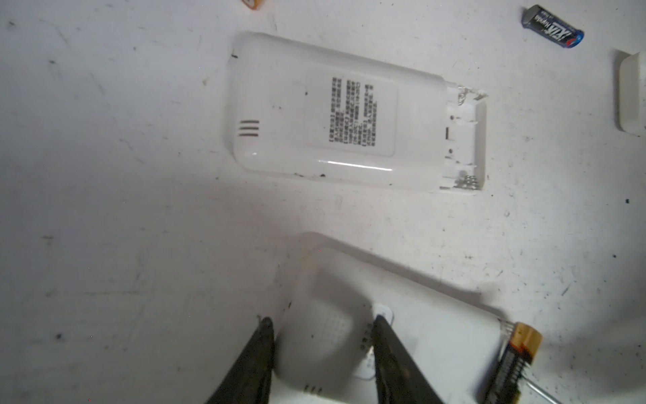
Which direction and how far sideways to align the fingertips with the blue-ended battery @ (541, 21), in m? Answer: right: 0.139
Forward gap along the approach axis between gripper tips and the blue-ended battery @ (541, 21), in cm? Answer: 10.8
